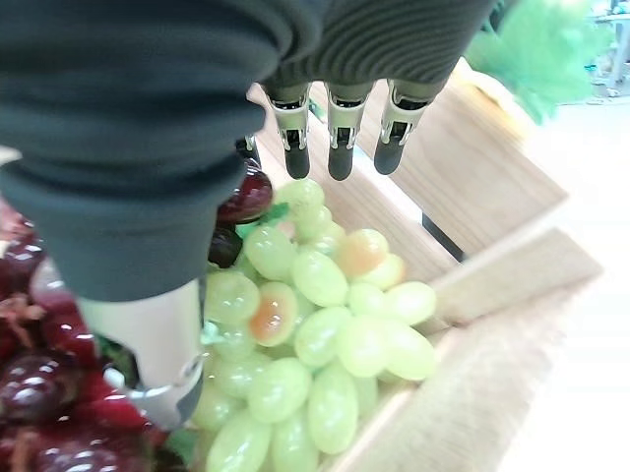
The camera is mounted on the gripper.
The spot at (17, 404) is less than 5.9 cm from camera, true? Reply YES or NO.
NO
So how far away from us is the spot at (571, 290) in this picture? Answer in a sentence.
The image puts the spot at (571, 290) at a depth of 13.6 cm.
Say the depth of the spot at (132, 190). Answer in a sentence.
The spot at (132, 190) sits 5.1 cm from the camera.
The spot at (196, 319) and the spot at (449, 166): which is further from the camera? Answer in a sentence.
Between the spot at (449, 166) and the spot at (196, 319), the one that lies farther from the camera is the spot at (449, 166).
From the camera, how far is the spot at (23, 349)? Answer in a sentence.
From the viewpoint of this photo, the spot at (23, 349) is 10.5 cm away.
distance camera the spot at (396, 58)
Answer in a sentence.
The z-distance from the camera to the spot at (396, 58) is 7.5 cm.
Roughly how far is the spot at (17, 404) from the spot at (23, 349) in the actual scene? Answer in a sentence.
Measured point to point, the spot at (17, 404) and the spot at (23, 349) are 2.1 cm apart.
